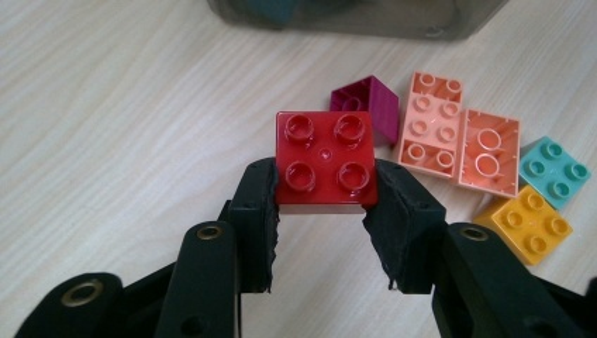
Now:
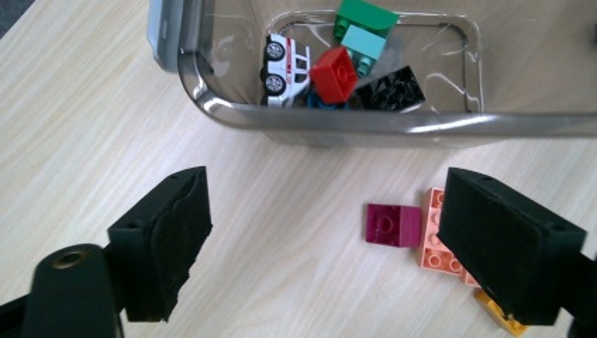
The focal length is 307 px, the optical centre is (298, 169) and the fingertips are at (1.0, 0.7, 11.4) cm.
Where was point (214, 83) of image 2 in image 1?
out of view
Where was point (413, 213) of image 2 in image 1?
[388, 94]
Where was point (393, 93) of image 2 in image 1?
out of view
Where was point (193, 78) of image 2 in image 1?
out of view
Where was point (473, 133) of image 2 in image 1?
out of view
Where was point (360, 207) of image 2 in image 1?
[323, 102]
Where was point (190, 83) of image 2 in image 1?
out of view
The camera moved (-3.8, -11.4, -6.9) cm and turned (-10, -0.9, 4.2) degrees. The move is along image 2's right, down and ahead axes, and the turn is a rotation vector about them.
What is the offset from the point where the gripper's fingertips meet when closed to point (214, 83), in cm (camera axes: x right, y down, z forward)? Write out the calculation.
In image 1: out of view, so can't triangulate
Estimated depth ≈ 15.4 cm
Right of the camera = (x − centre x) × depth ÷ focal length = (214 − 298) × 15.4 ÷ 307 = -4.2 cm
Down from the camera = (y − centre y) × depth ÷ focal length = (83 − 169) × 15.4 ÷ 307 = -4.3 cm
From the fingertips = (right, down, depth) − fingertips = (-4.2, -4.3, 15.4) − (1.0, 0.7, 11.4) = (-5.2, -5.0, 4.0) cm
Is that point where the fingertips would close? no
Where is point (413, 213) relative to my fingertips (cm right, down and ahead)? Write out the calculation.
In image 1: (388, 94)
Lens distortion: small
Corrected for the turn = (388, 94) rotated by (10, 0.9, -4.2) degrees = (391, 26)
Shift in y = 26 − 213 = -187 px
Pixels from centre = 26 − 169 = -143 px
Depth = (focal length × move down − pixels from centre × move ahead) ÷ shift = (307 × (-11.4) − (-143) × (-6.9)) ÷ (-187) = (-3499.8 − 986.7) ÷ (-187) = -4486.5 ÷ (-187) = 24.0 cm
Right of the camera = (x − centre x) × depth ÷ focal length = (413 − 298) × 24.0 ÷ 307 = 9.0 cm
Down from the camera = (y − centre y) × depth ÷ focal length = (213 − 169) × 24.0 ÷ 307 = 3.4 cm
From the fingertips = (right, down, depth) − fingertips = (9.0, 3.4, 24.0) − (1.0, 0.7, 11.4) = (8.0, 2.7, 12.6) cm
Is that point where the fingertips would close? no
